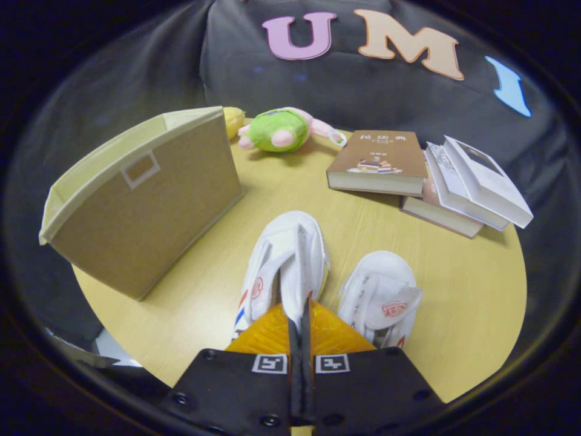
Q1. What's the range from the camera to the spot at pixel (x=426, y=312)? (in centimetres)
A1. 17.5cm

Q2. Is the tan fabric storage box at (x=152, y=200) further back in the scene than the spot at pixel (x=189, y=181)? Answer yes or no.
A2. no

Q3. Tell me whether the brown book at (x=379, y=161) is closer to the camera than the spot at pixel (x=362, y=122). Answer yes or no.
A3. yes

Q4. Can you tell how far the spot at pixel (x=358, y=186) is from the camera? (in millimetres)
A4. 313mm

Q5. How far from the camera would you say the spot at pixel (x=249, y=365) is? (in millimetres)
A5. 59mm

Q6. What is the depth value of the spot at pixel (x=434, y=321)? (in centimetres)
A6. 16.3cm

